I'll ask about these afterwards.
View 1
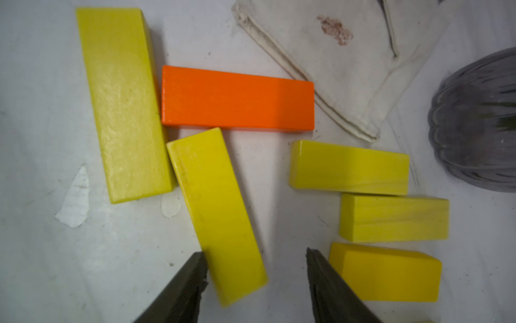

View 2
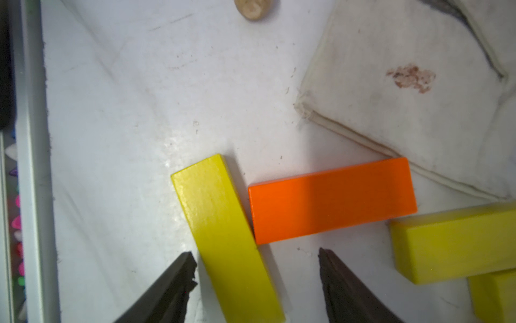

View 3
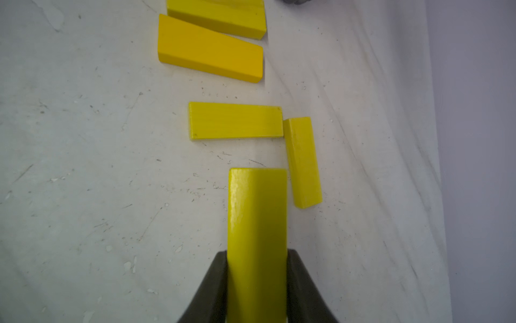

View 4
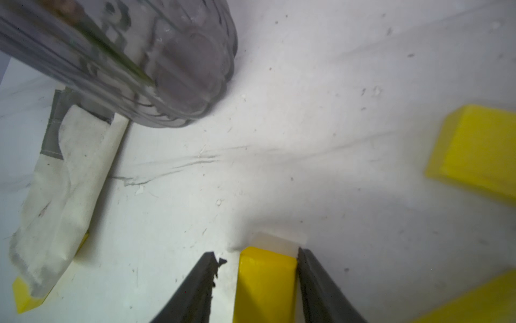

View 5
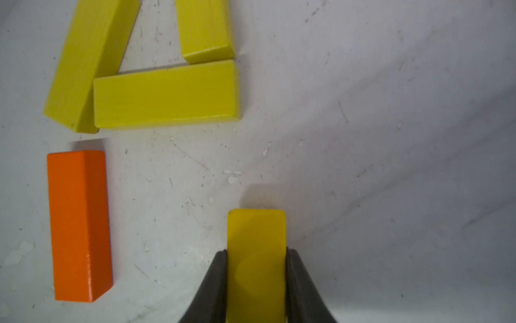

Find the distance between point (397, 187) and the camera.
Point (397, 187) sits about 0.096 meters away.
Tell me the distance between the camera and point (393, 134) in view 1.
It's 0.153 meters away.
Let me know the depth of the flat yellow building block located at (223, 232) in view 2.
The depth is 0.097 meters.
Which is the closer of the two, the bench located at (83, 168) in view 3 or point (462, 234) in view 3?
The bench located at (83, 168) in view 3 is nearer.
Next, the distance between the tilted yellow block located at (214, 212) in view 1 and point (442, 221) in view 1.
Best guess: 0.180 meters.
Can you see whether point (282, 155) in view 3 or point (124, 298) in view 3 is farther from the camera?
That would be point (282, 155) in view 3.
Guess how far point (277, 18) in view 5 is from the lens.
Roughly 0.104 meters from the viewpoint.
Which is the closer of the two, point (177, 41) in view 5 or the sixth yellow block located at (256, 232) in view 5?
The nearer one is the sixth yellow block located at (256, 232) in view 5.
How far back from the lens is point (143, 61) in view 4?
Close to 0.089 meters.
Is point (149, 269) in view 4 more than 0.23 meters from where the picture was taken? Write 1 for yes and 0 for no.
0
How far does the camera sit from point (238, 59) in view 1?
Close to 0.120 meters.
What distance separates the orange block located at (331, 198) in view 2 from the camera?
Roughly 0.099 meters.
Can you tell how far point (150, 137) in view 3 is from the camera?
It's 0.147 meters away.
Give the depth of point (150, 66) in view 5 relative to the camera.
Around 0.119 meters.
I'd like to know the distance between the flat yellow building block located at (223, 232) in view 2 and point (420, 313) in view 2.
They're about 0.130 meters apart.
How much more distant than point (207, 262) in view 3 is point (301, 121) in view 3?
Point (301, 121) in view 3 is farther by 0.038 meters.
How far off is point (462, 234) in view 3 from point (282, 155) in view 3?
Just about 0.401 meters.
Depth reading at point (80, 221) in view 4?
About 0.148 meters.
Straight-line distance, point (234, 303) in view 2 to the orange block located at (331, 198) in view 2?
Just about 0.074 meters.
